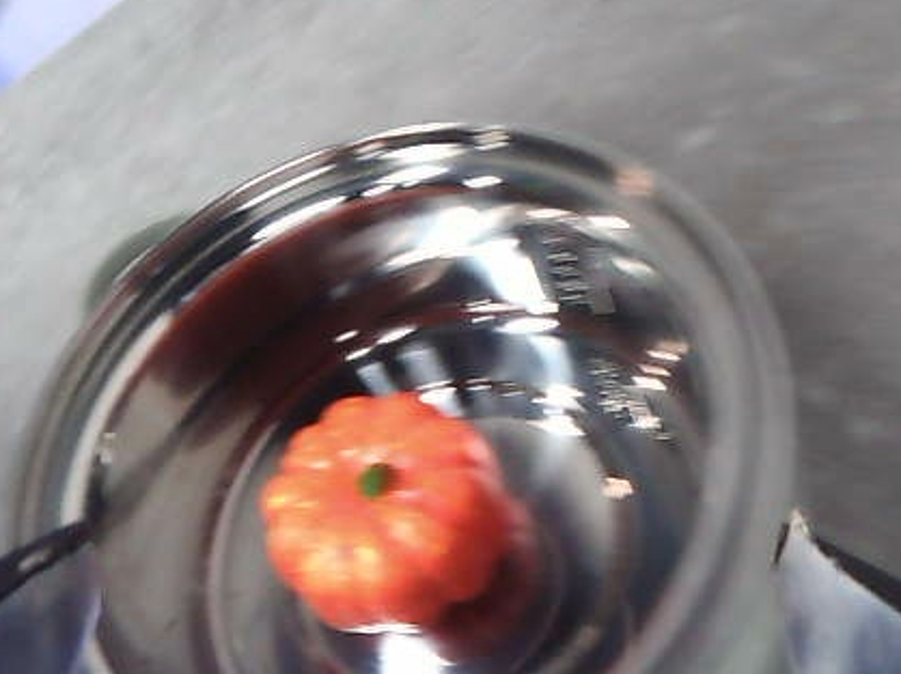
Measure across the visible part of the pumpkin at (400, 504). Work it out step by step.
Physical size: about 7.7 cm
Opposite edges: (303, 602), (474, 431)
Size in pixels = sqrt((474 - 303)^2 + (602 - 431)^2) = 242 px
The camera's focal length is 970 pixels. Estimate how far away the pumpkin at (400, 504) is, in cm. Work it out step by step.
Depth = focal length * physical size / size in pixels = 970 * 7.7 / 242 = 30.9 cm
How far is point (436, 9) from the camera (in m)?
0.603
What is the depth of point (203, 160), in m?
0.596
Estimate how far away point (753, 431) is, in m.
0.252
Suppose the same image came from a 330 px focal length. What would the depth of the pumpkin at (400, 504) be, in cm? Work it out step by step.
Depth = focal length * physical size / size in pixels = 330 * 7.7 / 242 = 10.5 cm
